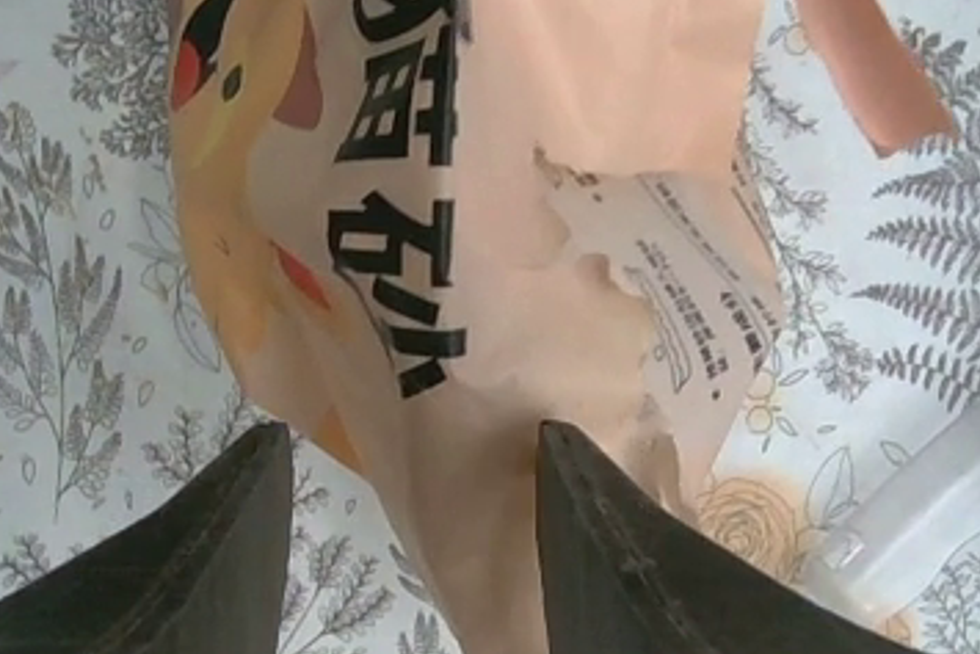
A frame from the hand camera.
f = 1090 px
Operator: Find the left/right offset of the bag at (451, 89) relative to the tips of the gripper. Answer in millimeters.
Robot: Right 5 millimeters.
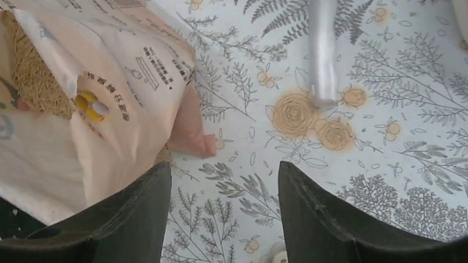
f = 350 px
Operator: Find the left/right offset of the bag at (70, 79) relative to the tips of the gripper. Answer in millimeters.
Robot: Left 68 millimeters.
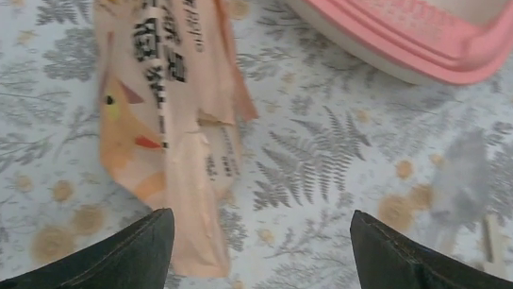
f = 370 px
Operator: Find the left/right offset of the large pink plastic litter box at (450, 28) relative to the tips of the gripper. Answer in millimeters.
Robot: Right 182 millimeters.
